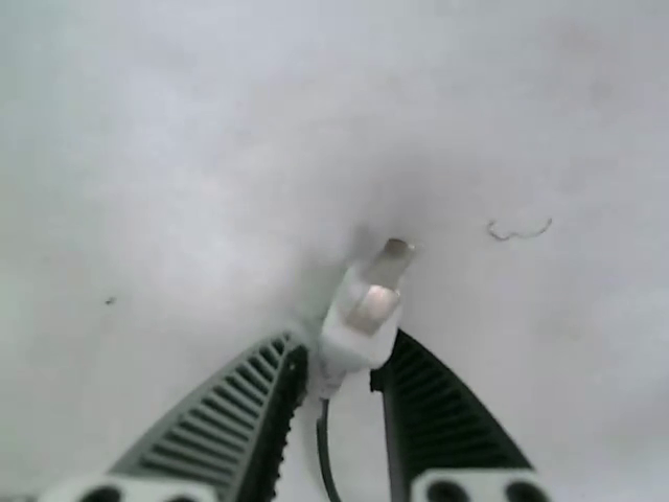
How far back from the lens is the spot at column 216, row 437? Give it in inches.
It's 3.6 in away.
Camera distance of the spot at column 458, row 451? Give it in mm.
Its depth is about 89 mm.
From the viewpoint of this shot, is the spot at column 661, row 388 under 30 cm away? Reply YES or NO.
YES
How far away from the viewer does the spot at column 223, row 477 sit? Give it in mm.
Its depth is about 85 mm.
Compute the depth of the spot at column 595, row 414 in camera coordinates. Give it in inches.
Looks like 6.4 in.
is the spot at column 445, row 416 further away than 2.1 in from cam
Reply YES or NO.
YES
